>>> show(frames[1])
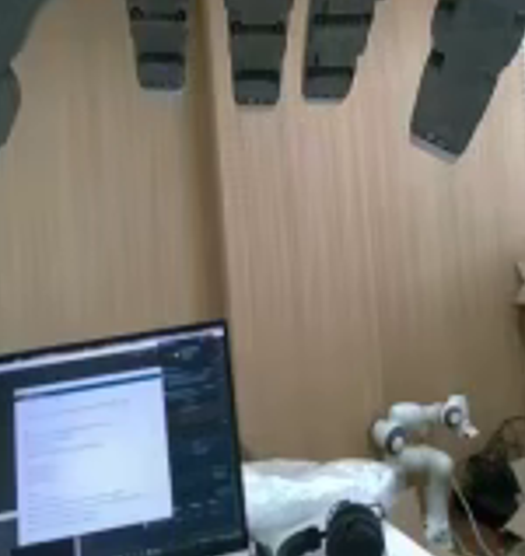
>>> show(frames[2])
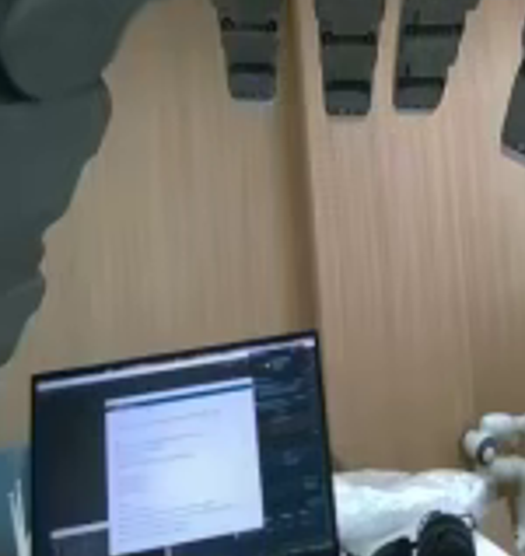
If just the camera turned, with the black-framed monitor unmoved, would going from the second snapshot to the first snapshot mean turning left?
no
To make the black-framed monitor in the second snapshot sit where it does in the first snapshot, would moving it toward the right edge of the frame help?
no
